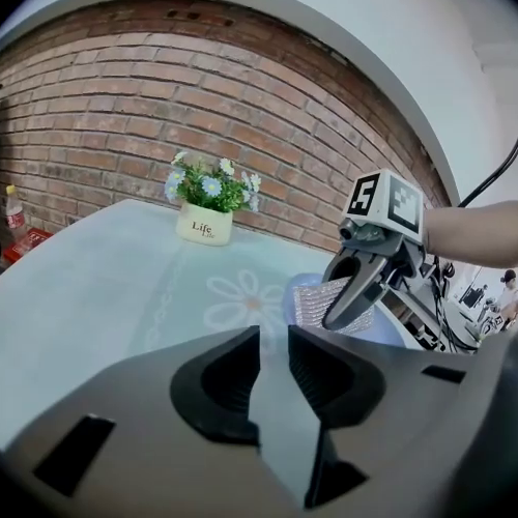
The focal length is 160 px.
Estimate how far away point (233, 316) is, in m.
0.195
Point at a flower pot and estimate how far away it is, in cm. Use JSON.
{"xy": [202, 226], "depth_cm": 30.1}
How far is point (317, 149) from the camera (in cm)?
44.7
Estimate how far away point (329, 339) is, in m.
0.075
